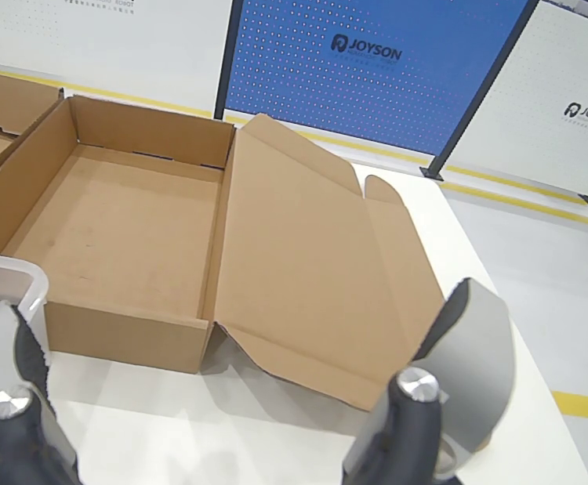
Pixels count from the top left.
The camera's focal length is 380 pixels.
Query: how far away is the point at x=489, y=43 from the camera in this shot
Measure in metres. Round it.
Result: 2.3 m
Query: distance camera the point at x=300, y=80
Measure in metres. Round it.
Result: 2.4 m
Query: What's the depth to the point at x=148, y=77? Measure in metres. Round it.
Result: 2.3 m
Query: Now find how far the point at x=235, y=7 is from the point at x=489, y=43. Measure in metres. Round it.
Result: 1.4 m
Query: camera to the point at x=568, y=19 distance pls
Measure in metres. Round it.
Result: 2.2 m
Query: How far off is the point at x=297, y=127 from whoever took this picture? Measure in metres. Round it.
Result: 2.6 m
